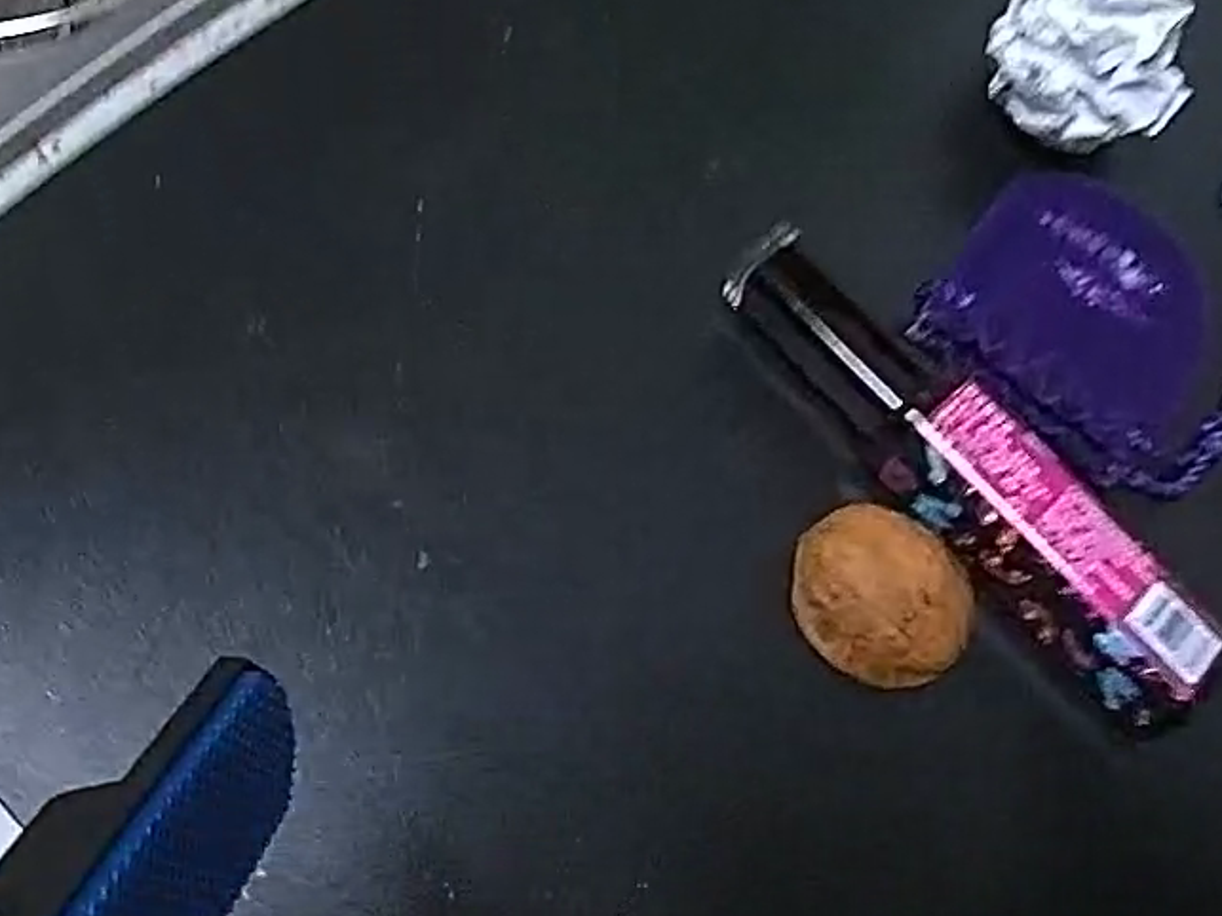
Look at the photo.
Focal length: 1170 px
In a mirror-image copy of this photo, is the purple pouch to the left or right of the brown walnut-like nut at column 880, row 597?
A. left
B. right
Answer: A.
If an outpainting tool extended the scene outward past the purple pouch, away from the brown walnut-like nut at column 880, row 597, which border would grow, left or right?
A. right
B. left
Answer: A.
